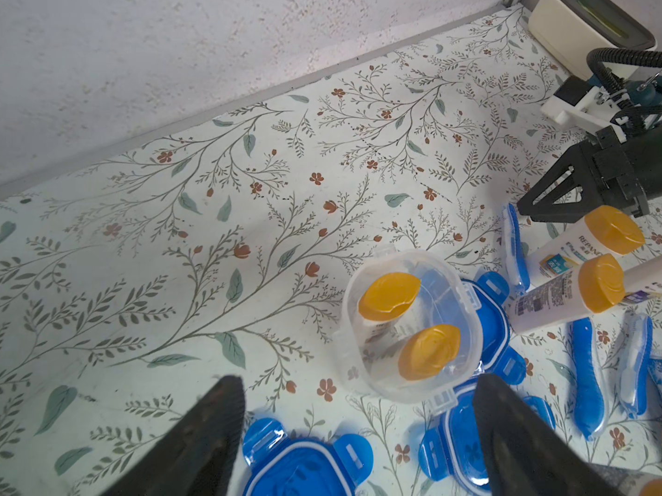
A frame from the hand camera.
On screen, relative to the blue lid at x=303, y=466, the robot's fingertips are higher.
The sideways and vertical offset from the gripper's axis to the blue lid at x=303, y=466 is 50 millimeters left and 187 millimeters down.
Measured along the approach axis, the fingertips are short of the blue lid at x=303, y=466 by 73 millimeters.
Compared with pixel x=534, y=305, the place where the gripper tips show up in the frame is lower.
